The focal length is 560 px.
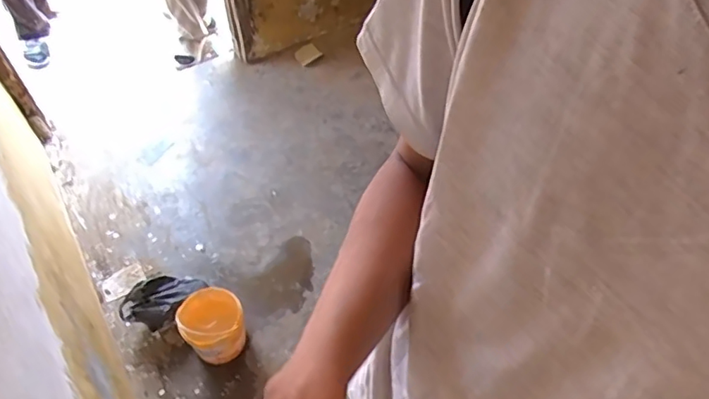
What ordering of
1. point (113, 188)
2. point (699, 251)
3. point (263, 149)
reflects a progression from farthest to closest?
point (263, 149), point (113, 188), point (699, 251)

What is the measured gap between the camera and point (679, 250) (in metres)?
0.212

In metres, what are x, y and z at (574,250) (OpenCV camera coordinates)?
(0.101, 0.023, 0.256)

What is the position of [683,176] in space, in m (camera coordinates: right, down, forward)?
(0.118, -0.008, 0.200)

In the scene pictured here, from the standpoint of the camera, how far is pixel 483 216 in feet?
0.986

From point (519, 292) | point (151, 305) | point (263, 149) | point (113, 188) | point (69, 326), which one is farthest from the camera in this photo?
point (263, 149)

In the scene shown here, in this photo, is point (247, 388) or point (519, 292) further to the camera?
point (247, 388)

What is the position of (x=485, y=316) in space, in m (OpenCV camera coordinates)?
(0.077, 0.069, 0.327)

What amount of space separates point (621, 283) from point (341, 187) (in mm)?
1373

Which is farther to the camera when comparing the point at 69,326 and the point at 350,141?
the point at 350,141

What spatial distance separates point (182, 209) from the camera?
1702 mm

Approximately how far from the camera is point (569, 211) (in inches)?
9.81

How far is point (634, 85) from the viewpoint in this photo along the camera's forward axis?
0.671ft

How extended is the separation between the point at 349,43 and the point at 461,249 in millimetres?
1921

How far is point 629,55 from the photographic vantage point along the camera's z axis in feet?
0.668

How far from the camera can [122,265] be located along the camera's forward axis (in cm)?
156.6

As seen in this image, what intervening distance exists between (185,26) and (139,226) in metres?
0.811

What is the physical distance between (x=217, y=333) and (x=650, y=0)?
127.5cm

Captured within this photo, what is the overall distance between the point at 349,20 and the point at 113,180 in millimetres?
1069

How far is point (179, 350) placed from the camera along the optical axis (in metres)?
1.444

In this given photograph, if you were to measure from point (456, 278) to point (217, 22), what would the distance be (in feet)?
6.898

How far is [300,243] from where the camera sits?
1.621 m

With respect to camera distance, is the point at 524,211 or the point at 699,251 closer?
the point at 699,251
